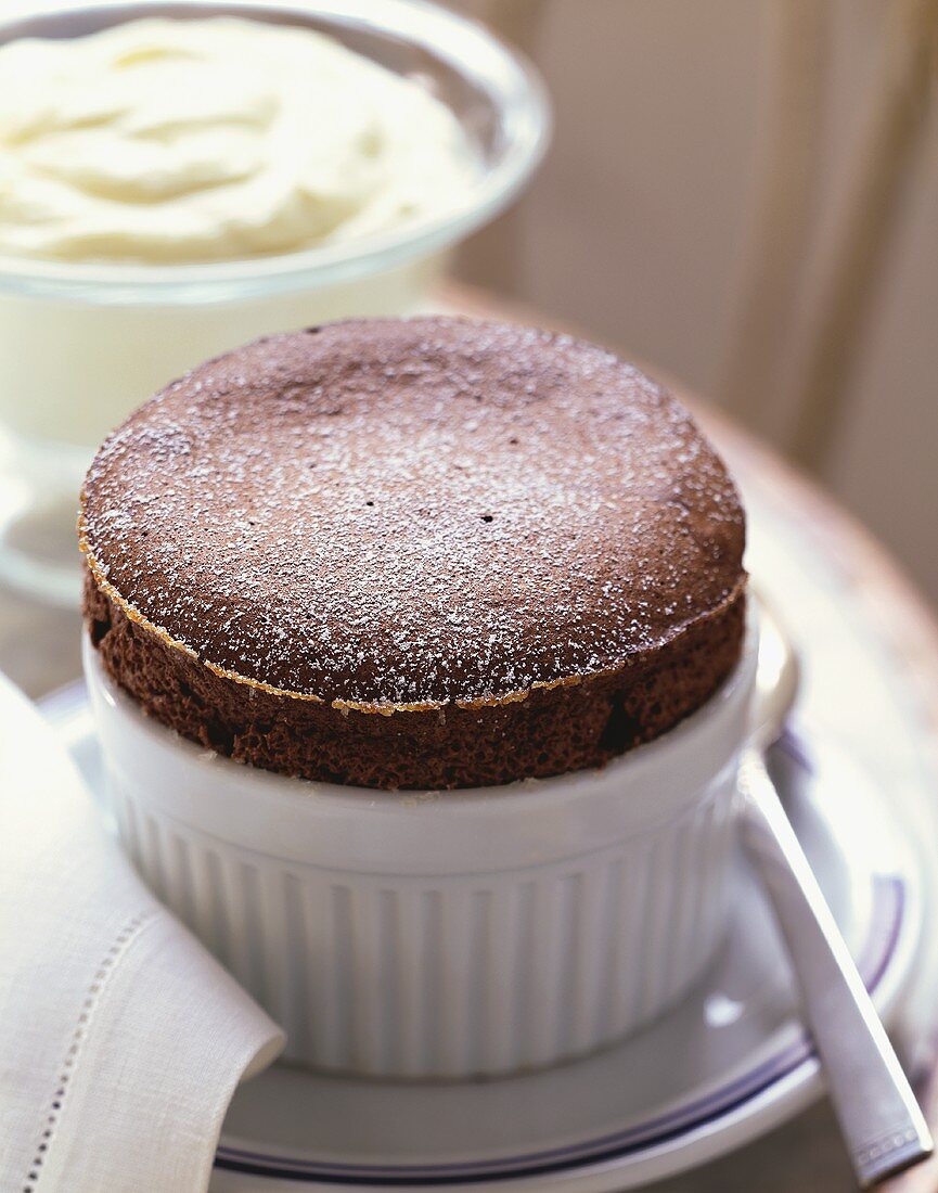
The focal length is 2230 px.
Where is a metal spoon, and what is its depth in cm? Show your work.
Location: (826, 951)
Endpoints: (759, 603), (888, 1176)
Apparent size = √((888 − 759)² + (1176 − 603)²) = 587 px
Physical size ≈ 8.4 cm
Depth = focal length × physical size ÷ apparent size = 2230 × 8.4 ÷ 587 = 31.9 cm
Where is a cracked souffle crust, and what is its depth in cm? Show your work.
Location: (415, 552)
Endpoints: (86, 548), (740, 562)
Apparent size = √((740 − 86)² + (562 − 548)²) = 654 px
Physical size ≈ 9.0 cm
Depth = focal length × physical size ÷ apparent size = 2230 × 9.0 ÷ 654 = 30.7 cm
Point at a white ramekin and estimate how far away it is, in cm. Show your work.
Location: (442, 892)
Endpoints: (138, 868), (724, 906)
Apparent size = √((724 − 138)² + (906 − 868)²) = 587 px
Physical size ≈ 8.3 cm
Depth = focal length × physical size ÷ apparent size = 2230 × 8.3 ÷ 587 = 31.5 cm
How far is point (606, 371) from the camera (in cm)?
34.0
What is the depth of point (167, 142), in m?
0.42
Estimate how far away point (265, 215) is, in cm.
40.3
